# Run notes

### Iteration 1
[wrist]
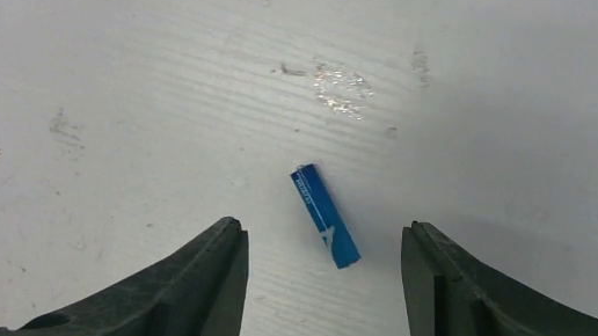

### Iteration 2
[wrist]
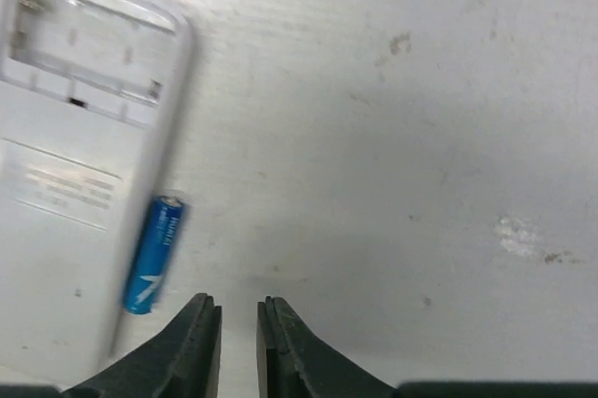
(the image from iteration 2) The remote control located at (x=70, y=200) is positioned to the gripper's left.

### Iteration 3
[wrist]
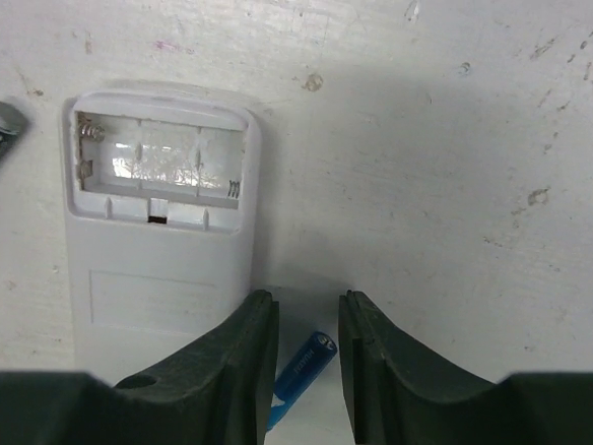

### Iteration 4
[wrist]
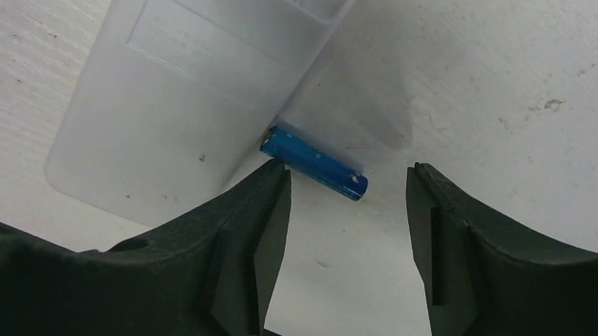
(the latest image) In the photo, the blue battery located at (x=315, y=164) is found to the left of the gripper.
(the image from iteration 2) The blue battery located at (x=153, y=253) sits 3.5cm from the gripper's fingertips.
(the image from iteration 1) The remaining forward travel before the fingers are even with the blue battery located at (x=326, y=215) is 3.1cm.
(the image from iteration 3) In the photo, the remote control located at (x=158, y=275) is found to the left of the gripper.
